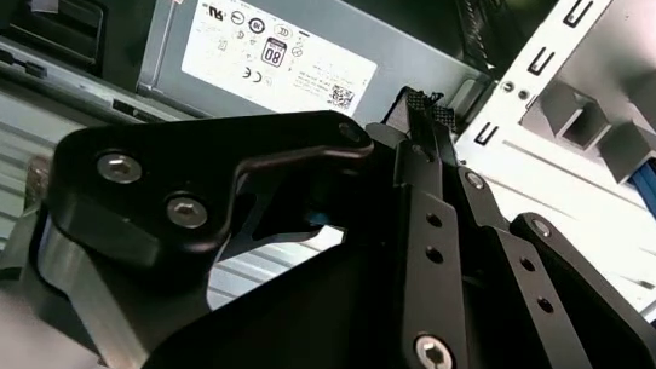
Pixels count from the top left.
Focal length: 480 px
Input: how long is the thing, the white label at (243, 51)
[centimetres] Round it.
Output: Probably 8 cm.
